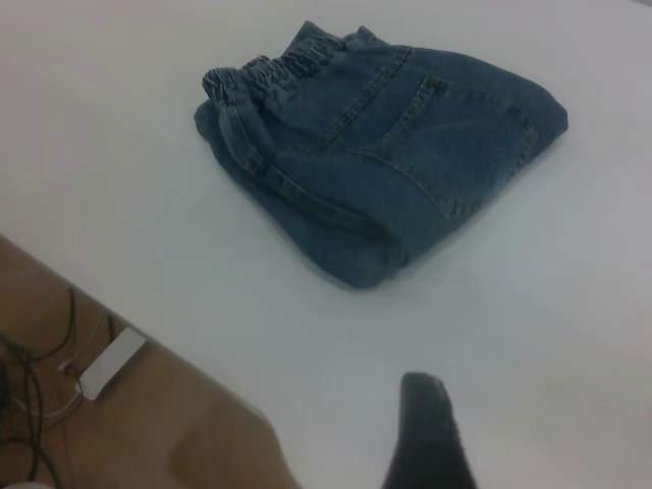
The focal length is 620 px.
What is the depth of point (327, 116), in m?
0.54
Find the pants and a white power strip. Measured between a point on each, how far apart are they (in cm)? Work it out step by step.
Pants: at (397, 153), depth ≈ 49.7 cm
White power strip: at (110, 361), depth ≈ 149.9 cm
Gap in the image plane ≈ 66.4 cm
Depth gap = 149.9 − 49.7 = 100.2 cm
Straight-line distance = √(gap in the image plane² + depth gap²) = √(66.4² + 100.2²) = 120.2 cm
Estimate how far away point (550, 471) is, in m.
0.42
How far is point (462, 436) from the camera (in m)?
0.43
